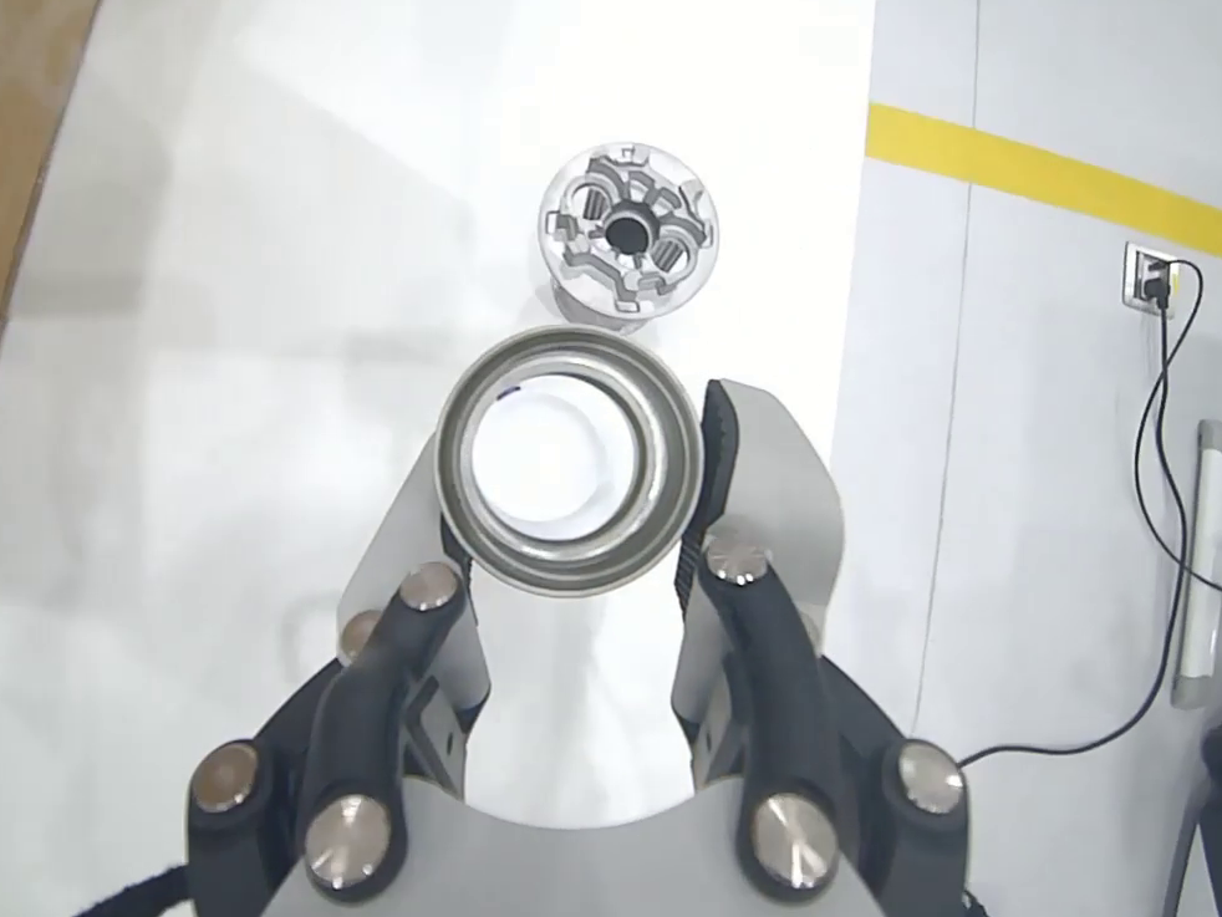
Width-wise, the toothed metal hub comes in at 5.7 cm.
The toothed metal hub has a depth from the camera of 19.6 cm.
